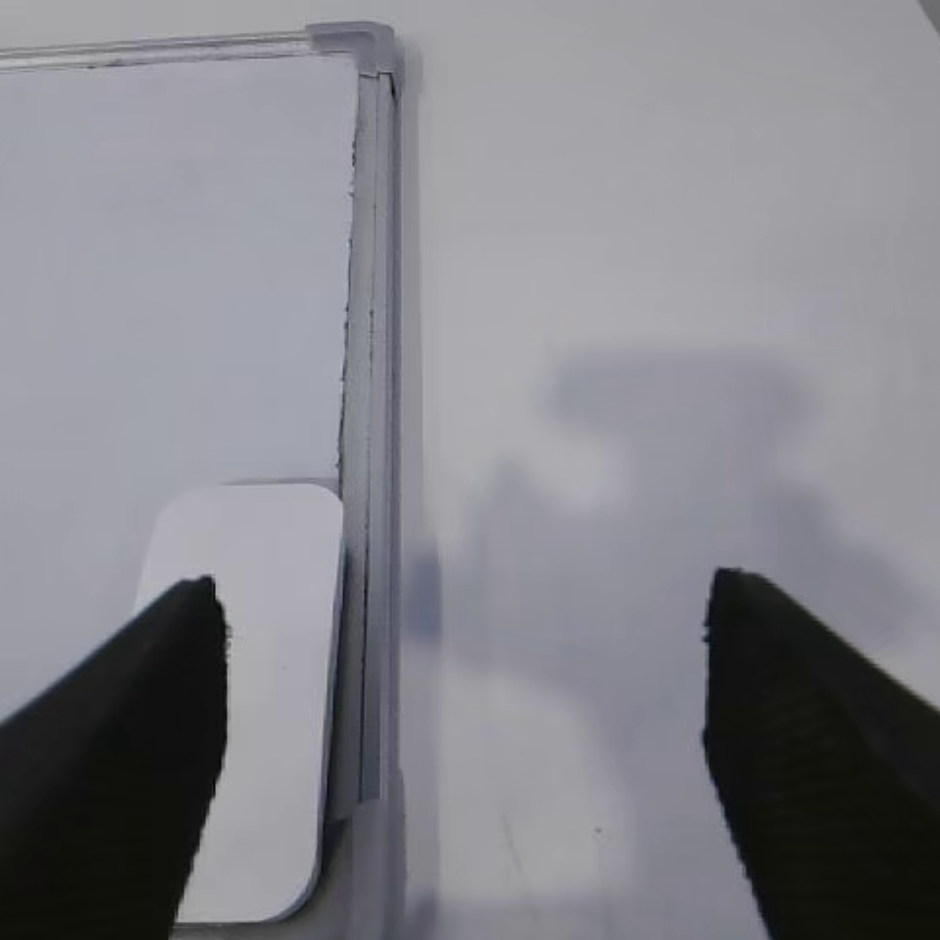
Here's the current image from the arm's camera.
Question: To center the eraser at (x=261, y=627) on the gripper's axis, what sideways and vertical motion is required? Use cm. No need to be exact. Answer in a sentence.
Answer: Move 6 centimeters to the left and 10 centimeters down.

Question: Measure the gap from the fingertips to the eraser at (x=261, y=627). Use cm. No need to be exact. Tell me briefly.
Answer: About 18 centimeters from the eraser at (x=261, y=627).

